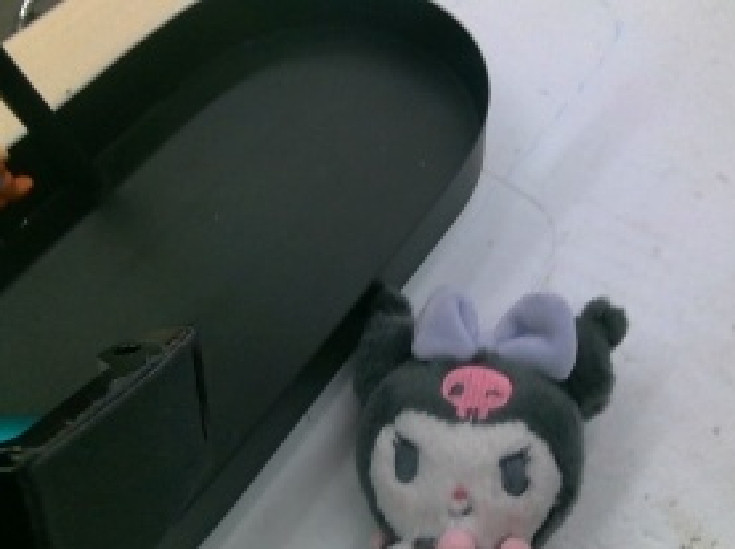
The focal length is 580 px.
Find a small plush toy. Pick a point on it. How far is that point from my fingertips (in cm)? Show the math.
Where the fingertips would meet: pixel (473, 356), depth ≈ 11.4 cm
Small plush toy: pixel (481, 399), depth ≈ 15.5 cm
Ahead = object depth - fingertip depth = 15.5 - 11.4 = 4.1 cm
Right of the fingertips ≈ 0.6 cm
Down from the fingertips ≈ 1.4 cm
Straight-line distance = √(ahead² + right² + down²) = √(4.1² + 0.6² + 1.4²) = 4.4 cm
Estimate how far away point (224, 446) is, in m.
0.20
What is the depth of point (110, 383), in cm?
7.4
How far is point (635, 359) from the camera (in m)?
0.21
